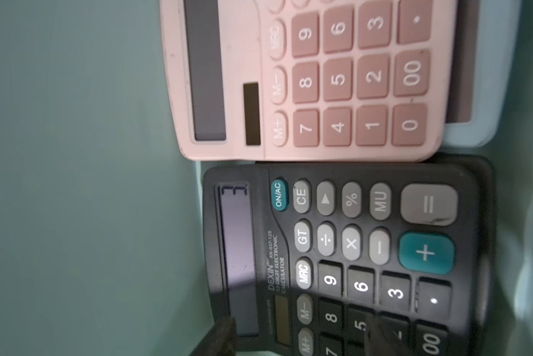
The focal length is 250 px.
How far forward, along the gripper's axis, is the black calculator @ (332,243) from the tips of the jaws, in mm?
44
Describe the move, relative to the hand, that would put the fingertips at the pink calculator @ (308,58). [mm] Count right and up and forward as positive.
[1, 87, 70]
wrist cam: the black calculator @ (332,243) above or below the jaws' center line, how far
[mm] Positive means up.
4
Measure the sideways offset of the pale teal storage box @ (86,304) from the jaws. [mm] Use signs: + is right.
-95
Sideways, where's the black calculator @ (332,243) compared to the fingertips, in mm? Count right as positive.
15
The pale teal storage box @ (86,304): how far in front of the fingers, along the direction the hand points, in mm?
13
